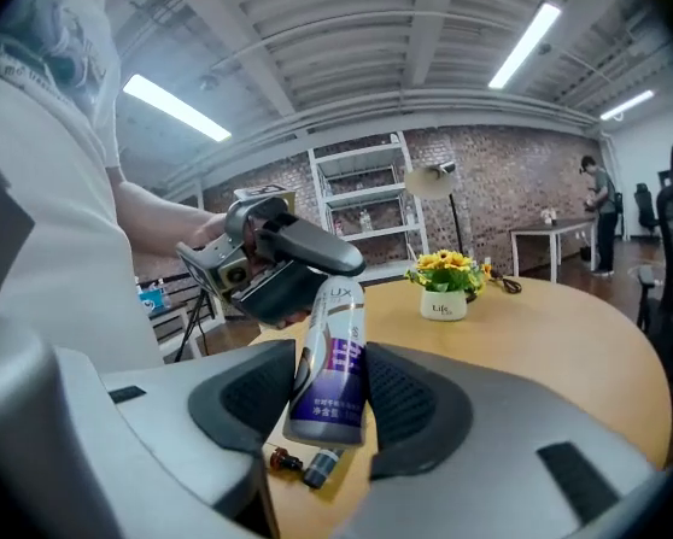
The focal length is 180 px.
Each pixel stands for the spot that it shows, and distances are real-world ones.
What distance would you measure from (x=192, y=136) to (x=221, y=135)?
1103mm

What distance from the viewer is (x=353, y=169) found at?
2.106 meters

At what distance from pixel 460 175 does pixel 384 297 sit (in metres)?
2.453

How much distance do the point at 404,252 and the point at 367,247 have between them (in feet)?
1.664

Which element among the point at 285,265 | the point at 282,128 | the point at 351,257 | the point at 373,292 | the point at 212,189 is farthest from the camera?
the point at 212,189

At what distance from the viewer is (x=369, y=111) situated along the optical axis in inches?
70.84

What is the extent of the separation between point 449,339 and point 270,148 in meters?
3.050

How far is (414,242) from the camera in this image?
7.522 ft

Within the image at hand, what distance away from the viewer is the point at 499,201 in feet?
6.540

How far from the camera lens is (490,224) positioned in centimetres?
207.8

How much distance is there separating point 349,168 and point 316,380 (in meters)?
2.332

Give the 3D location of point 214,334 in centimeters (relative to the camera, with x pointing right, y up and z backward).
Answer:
(-187.0, -103.6, -243.9)

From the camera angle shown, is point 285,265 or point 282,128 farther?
point 282,128

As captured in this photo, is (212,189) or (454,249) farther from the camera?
(212,189)

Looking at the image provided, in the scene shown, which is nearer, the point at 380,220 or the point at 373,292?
the point at 373,292

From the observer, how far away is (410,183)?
1.646ft

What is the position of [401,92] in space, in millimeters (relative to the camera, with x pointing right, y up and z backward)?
(758, 2017, -1467)

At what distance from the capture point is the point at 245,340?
2.139 metres

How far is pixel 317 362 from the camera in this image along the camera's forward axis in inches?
3.81

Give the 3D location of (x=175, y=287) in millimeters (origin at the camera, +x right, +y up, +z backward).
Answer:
(-2678, -359, -2452)

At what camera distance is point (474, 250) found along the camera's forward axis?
85.61 inches

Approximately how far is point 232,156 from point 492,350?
3.161 metres

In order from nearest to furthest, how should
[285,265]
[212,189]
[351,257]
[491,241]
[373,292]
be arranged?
[351,257]
[285,265]
[373,292]
[491,241]
[212,189]
